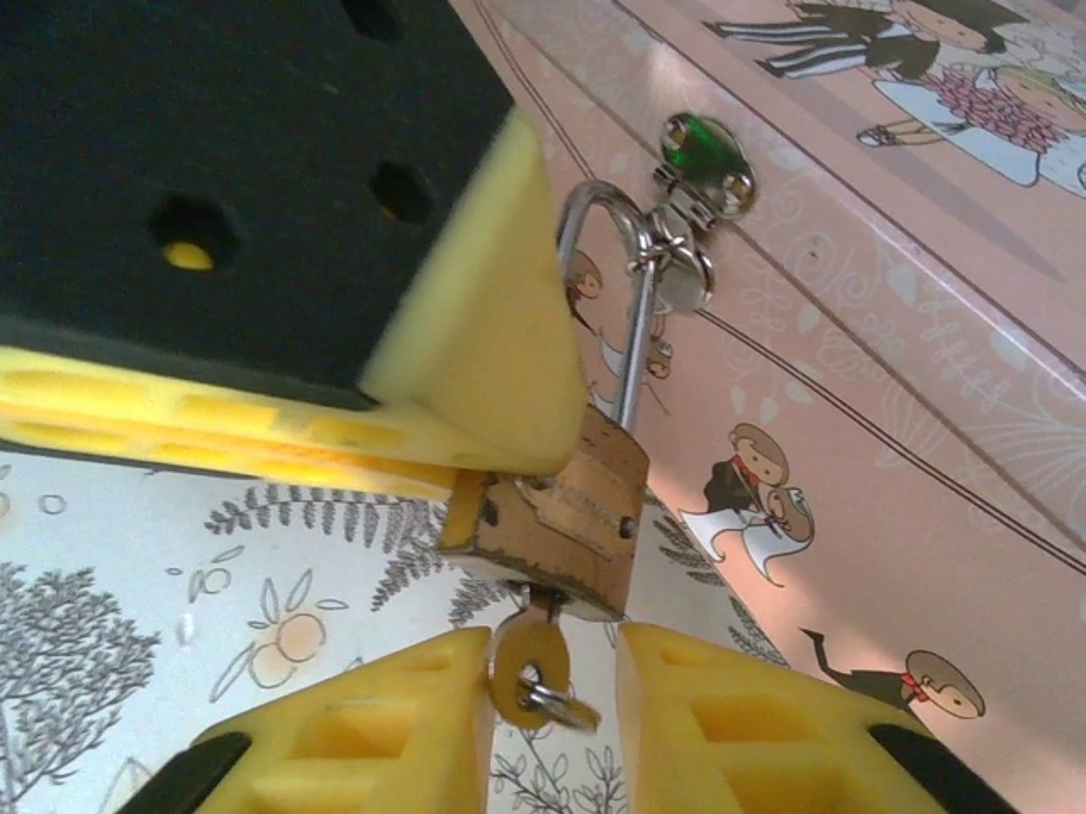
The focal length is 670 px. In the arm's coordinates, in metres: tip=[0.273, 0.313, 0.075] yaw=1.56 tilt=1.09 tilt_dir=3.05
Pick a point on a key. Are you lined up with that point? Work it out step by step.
Key: at (518, 653)
Going straight down, the gripper lands at: (556, 658)
Offset right in the image ≈ -0.006 m
Offset up in the image ≈ -0.003 m
Image right, in the arm's axes = (cos(yaw), sin(yaw)) = (cos(1.56), sin(1.56)) = (0.011, 1.000)
Image up, in the arm's axes = (-sin(yaw), cos(yaw)) = (-1.000, 0.011)
Move = offset right × image right + offset up × image up = -0.006 × (0.011, 1.000) + (-0.003) × (-1.000, 0.011) = (0.003, -0.006) m
New position = tip + move = (0.273, 0.313) + (0.003, -0.006) = (0.276, 0.307) m
Length of the move = √(0.003² + (-0.006)²) = 0.007 m
Lined up (within 0.02 m)? 0.007 < 0.02, so yes
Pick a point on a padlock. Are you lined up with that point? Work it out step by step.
Padlock: at (550, 518)
Going straight down, the gripper lands at: (556, 658)
Offset right in the image ≈ -0.003 m
Offset up in the image ≈ 0.012 m
Image right, in the arm's axes = (cos(yaw), sin(yaw)) = (cos(1.56), sin(1.56)) = (0.011, 1.000)
Image up, in the arm's axes = (-sin(yaw), cos(yaw)) = (-1.000, 0.011)
Move = offset right × image right + offset up × image up = -0.003 × (0.011, 1.000) + 0.012 × (-1.000, 0.011) = (-0.012, -0.003) m
New position = tip + move = (0.273, 0.313) + (-0.012, -0.003) = (0.261, 0.310) m
Length of the move = √((-0.012)² + (-0.003)²) = 0.012 m
Lined up (within 0.02 m)? 0.012 < 0.02, so yes
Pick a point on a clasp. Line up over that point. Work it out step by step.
Clasp: at (686, 168)
Going straight down, the gripper lands at: (556, 658)
Offset right in the image ≈ 0.021 m
Offset up in the image ≈ 0.077 m
Image right, in the arm's axes = (cos(yaw), sin(yaw)) = (cos(1.56), sin(1.56)) = (0.011, 1.000)
Image up, in the arm's axes = (-sin(yaw), cos(yaw)) = (-1.000, 0.011)
Move = offset right × image right + offset up × image up = 0.021 × (0.011, 1.000) + 0.077 × (-1.000, 0.011) = (-0.077, 0.022) m
New position = tip + move = (0.273, 0.313) + (-0.077, 0.022) = (0.196, 0.335) m
Length of the move = √((-0.077)² + 0.022²) = 0.080 m
Lined up before moving (within 0.02 m)? 0.080 ≥ 0.02, so no
